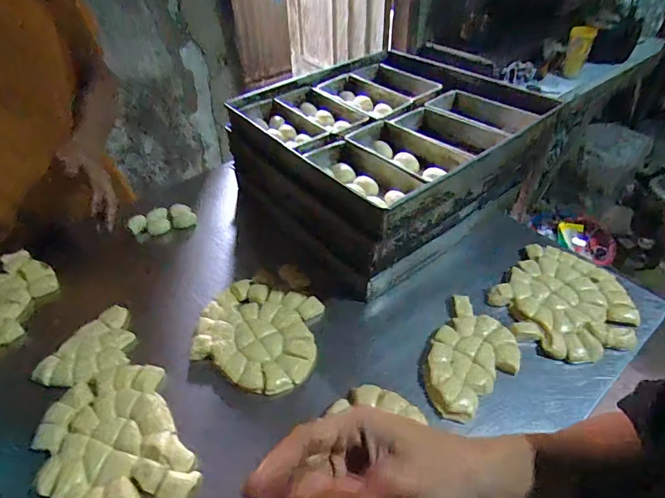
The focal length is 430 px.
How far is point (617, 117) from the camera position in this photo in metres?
2.01

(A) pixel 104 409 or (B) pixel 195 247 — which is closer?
(A) pixel 104 409

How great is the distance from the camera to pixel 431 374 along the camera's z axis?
1.985ft

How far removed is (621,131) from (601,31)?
31.91 inches

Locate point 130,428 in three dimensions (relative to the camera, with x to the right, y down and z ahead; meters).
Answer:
(-0.264, 0.235, 0.561)

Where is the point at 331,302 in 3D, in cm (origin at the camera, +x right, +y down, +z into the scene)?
(-0.2, 8.9, 71.4)

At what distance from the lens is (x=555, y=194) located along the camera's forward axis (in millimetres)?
2080

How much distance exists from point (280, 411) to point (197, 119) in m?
1.04

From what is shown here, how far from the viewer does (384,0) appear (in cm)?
188.6

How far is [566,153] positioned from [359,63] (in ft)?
4.58

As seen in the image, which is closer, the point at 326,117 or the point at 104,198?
the point at 104,198

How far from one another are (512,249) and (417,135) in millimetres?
385

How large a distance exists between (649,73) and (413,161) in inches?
76.41

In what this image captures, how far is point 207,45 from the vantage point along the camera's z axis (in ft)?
3.94

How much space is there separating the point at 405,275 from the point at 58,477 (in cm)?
57.6

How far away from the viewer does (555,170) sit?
1.92 m

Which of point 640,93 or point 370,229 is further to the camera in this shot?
point 640,93

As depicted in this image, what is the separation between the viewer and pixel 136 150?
1.25 m

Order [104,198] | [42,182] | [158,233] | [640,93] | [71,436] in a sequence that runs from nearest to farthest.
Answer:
[71,436], [104,198], [42,182], [158,233], [640,93]

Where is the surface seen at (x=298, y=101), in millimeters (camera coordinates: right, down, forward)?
(-70, -304, 887)

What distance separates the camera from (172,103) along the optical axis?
4.176 feet

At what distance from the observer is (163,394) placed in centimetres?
61.2

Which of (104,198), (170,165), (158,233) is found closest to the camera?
(104,198)
